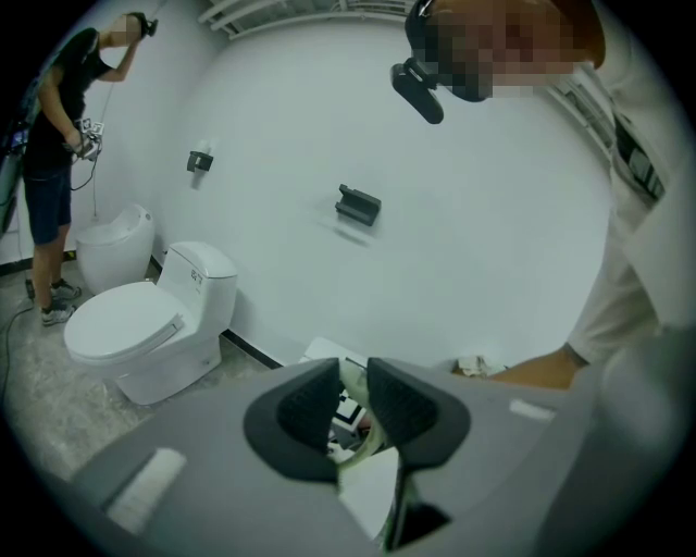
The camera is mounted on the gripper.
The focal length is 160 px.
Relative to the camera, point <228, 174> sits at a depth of 74.4 cm.
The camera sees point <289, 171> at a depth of 68.8 cm.
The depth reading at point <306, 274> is 76.0 cm.
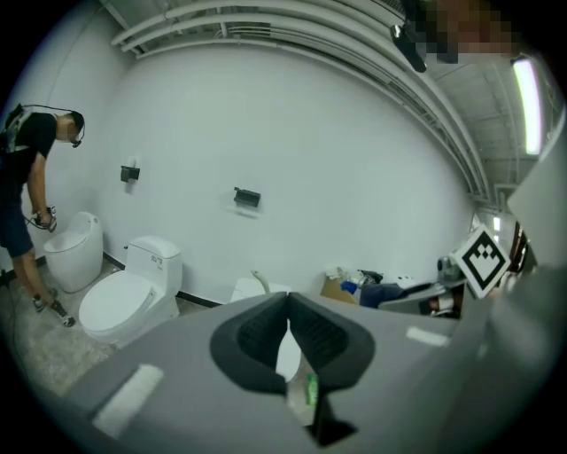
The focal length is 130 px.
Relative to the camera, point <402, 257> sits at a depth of 122.1 cm.
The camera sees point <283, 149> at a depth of 89.9 cm.
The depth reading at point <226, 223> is 94.4 cm.
